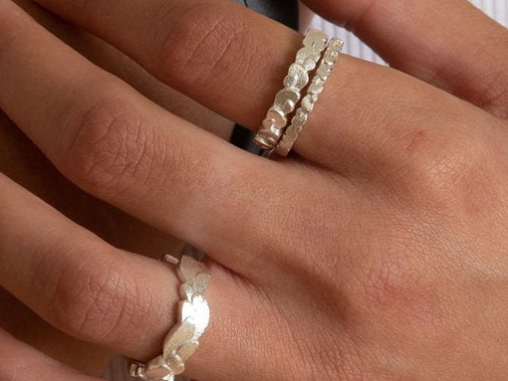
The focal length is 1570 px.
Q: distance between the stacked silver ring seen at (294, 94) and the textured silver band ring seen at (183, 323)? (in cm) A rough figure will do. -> ~4 cm.
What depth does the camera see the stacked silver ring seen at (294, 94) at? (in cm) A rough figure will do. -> ~24 cm.
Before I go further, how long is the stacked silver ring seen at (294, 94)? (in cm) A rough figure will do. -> ~2 cm.
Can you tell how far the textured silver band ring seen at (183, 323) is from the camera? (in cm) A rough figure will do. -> ~23 cm.
